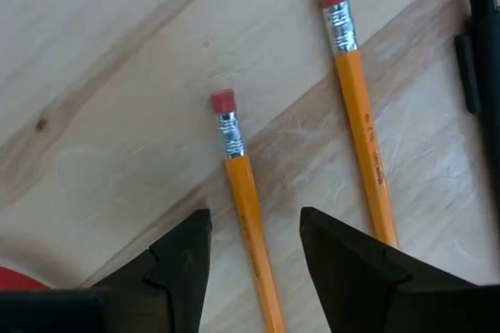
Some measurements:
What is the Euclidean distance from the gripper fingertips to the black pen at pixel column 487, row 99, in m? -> roughly 0.078 m
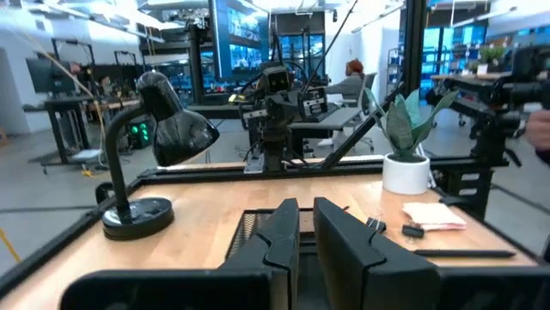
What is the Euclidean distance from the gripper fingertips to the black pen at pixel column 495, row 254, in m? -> roughly 0.430 m
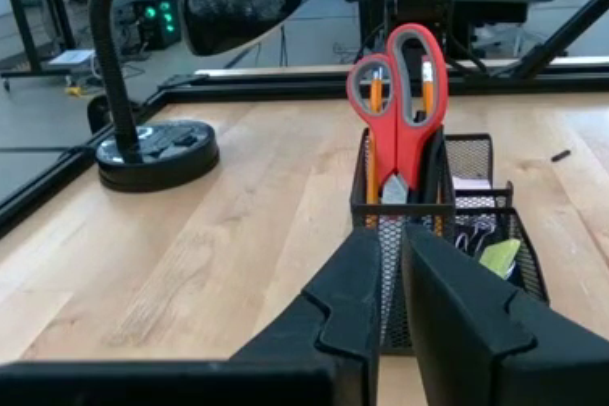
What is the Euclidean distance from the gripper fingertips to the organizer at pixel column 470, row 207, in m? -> roughly 0.266 m
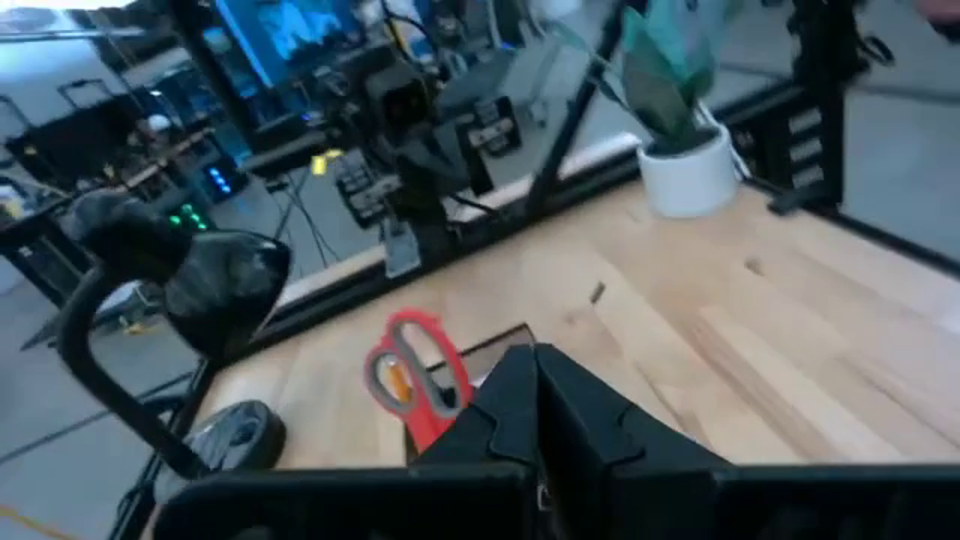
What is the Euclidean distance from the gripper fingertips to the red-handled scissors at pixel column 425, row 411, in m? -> roughly 0.178 m
